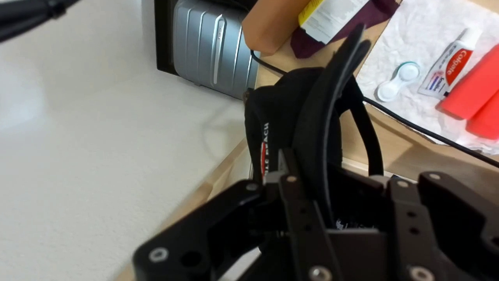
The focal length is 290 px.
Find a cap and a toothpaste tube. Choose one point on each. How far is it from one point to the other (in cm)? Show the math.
Cap: pixel (470, 35), depth ≈ 36.6 cm
Toothpaste tube: pixel (447, 67), depth ≈ 38.8 cm
Difference across the image ≈ 3.8 cm
Depth difference = 38.8 - 36.6 = 2.2 cm
Straight-line distance = sqrt(difference across the image^2 + depth difference^2) = sqrt(3.8^2 + 2.2^2) = 4.4 cm
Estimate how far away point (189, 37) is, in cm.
115.1
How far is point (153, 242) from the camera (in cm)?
8.9
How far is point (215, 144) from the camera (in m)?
0.97
